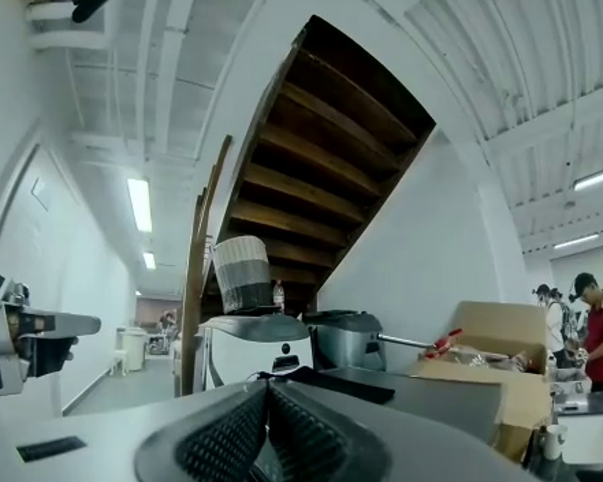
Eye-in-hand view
<question>Work out how far the surface at column 330, row 204 is from the camera's viewpoint.</question>
<answer>roughly 5.6 feet</answer>
<question>Which sits further from the lens, the surface at column 207, row 134 or the surface at column 371, row 245?</question>
<answer>the surface at column 371, row 245</answer>
<question>Depth estimate for the surface at column 338, row 217, please.</question>
<answer>roughly 6.2 feet</answer>
<question>Find the distance between the surface at column 430, row 129 and the camera.</question>
<answer>roughly 5.1 feet</answer>
<question>distance camera the surface at column 101, row 157</question>
<answer>roughly 4.3 feet</answer>
<question>What's the depth of the surface at column 133, row 146 in this frame?</question>
<answer>roughly 4.2 feet</answer>
<question>Distance of the surface at column 133, row 146 relative to the surface at column 371, row 245?</question>
<answer>roughly 7.2 feet</answer>
